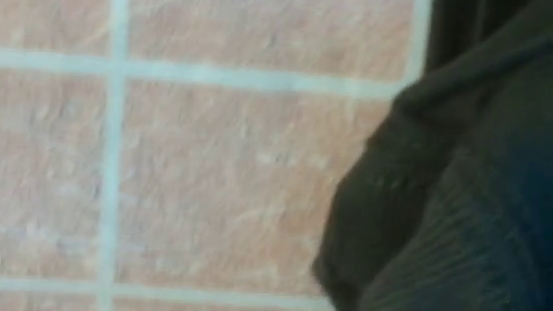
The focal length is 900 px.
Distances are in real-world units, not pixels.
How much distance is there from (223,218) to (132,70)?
0.030m

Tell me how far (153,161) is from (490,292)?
0.059 meters

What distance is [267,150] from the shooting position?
5.89 inches

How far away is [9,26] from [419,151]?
2.65 inches

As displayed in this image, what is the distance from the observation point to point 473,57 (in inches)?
5.30

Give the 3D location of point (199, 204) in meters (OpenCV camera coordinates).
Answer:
(-0.013, 0.008, 0.152)

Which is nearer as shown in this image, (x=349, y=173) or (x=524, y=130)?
(x=524, y=130)

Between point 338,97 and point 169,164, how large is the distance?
0.098 feet

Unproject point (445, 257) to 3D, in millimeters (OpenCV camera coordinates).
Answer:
(23, 14, 124)

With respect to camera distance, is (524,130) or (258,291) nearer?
(524,130)

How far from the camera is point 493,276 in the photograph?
0.397 ft

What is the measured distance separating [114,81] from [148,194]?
0.020 metres

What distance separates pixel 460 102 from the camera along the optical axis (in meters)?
0.137

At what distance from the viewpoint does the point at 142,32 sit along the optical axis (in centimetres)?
14.2

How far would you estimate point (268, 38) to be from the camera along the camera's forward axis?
144 mm

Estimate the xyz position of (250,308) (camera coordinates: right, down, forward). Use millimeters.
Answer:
(-5, 27, 158)

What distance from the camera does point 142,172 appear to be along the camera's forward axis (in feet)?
0.490

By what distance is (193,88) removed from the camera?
0.146 meters

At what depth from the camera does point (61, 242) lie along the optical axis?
0.497 ft
